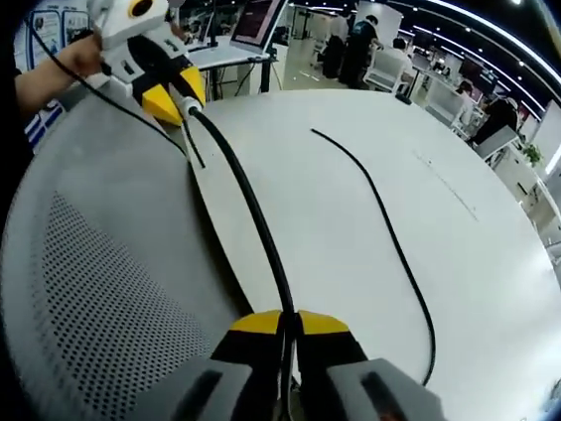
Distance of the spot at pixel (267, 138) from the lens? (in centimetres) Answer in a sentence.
From where the picture was taken, the spot at pixel (267, 138) is about 45.7 centimetres away.

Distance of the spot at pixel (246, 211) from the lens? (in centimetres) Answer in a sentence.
From the viewpoint of this photo, the spot at pixel (246, 211) is 32.4 centimetres away.

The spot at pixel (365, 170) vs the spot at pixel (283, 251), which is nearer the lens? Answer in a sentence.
Of the spot at pixel (365, 170) and the spot at pixel (283, 251), the camera is closer to the spot at pixel (283, 251).

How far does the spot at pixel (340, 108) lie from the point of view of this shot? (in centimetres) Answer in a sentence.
The estimated depth of the spot at pixel (340, 108) from the camera is 62.3 centimetres.

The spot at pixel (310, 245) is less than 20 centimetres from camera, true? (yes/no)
no

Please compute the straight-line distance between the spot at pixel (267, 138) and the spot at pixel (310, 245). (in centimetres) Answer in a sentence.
The estimated distance from the spot at pixel (310, 245) to the spot at pixel (267, 138) is 27.8 centimetres.

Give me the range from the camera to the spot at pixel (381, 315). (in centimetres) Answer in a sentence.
The estimated depth of the spot at pixel (381, 315) from the camera is 23.4 centimetres.

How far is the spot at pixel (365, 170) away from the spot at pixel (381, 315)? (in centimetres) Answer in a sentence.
The spot at pixel (381, 315) lies at a distance from the spot at pixel (365, 170) of about 29.5 centimetres.

